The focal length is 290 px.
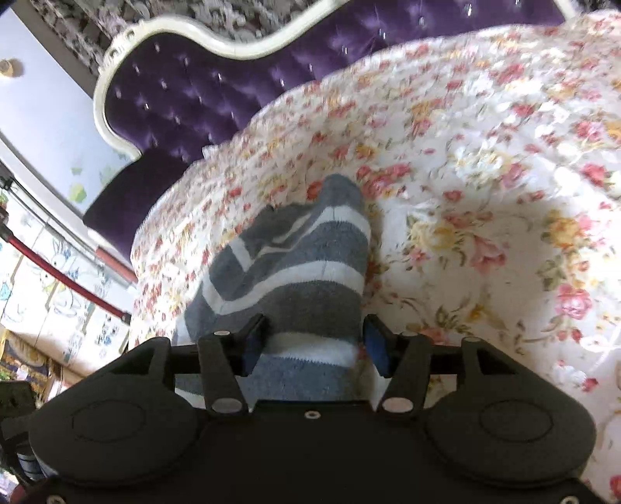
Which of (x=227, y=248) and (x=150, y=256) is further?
(x=150, y=256)

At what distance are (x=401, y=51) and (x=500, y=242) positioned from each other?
45.2 cm

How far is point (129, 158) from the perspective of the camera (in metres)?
0.831

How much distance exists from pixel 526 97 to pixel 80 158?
116.9 cm

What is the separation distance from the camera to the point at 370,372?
0.142 metres

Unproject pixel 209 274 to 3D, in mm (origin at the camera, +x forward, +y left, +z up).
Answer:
(248, 94, -19)

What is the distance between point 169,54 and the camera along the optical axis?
1.990 feet

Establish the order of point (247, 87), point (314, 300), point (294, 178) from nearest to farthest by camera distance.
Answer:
point (314, 300) → point (294, 178) → point (247, 87)

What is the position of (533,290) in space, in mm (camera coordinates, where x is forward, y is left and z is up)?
(123, -118, -20)

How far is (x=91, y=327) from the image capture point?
107.1 cm

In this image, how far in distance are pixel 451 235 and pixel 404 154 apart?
0.352 ft

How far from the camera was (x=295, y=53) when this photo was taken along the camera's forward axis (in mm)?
547

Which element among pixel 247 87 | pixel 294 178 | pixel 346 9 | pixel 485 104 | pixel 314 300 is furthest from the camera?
pixel 247 87

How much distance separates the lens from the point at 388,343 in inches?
3.81

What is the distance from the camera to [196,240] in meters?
0.397

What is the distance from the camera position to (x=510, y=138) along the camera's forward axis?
0.578 feet

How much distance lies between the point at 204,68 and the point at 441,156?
727 millimetres

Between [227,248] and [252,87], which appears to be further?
[252,87]

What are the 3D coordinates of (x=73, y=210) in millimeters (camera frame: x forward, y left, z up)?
(737, 834, 150)

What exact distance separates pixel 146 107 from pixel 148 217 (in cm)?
34.4

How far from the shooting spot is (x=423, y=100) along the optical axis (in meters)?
0.281

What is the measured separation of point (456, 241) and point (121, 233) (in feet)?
2.732
